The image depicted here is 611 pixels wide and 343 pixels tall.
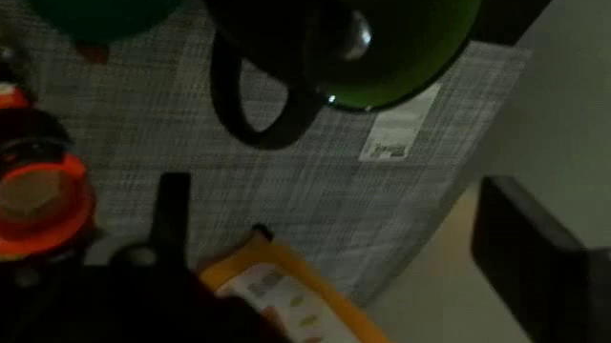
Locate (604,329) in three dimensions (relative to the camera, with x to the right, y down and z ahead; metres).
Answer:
(0.040, 0.021, 0.104)

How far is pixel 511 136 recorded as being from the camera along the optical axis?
1.979 feet

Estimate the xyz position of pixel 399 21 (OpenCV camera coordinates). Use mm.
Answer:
(36, -59, 278)

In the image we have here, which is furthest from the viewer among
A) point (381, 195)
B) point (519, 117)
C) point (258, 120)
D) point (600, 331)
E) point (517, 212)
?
point (519, 117)

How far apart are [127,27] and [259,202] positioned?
0.18m

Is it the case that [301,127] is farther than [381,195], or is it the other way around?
[381,195]

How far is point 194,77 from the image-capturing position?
1.206 feet

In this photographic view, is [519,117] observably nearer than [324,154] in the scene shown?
No

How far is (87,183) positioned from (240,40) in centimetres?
10.0

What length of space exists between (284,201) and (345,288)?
140 mm

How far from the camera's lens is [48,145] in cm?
21.6

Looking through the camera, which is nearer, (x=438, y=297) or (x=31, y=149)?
(x=31, y=149)

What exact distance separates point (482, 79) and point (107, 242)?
27.6 centimetres

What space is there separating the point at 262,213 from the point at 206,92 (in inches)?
4.42

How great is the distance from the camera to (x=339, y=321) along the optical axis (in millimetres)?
419

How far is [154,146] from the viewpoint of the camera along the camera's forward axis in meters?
0.38

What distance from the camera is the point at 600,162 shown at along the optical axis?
0.56 m

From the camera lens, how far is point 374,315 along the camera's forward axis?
63.5 centimetres

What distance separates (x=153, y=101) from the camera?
36.1cm

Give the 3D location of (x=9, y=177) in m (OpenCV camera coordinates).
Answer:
(-0.091, 0.002, 0.205)

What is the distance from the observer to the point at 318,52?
0.26 m

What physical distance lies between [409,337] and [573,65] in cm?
25.6

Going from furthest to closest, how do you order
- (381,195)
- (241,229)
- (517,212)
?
(381,195) → (241,229) → (517,212)
